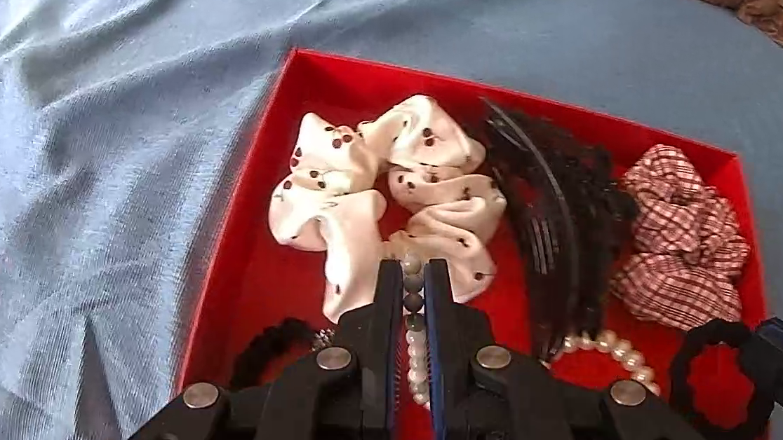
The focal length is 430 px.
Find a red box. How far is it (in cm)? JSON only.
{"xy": [259, 280], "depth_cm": 15.3}
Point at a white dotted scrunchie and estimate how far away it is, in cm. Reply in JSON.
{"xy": [330, 208], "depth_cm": 13.4}
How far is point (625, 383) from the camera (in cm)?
6.5
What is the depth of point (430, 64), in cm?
22.7
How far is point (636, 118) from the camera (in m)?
0.234
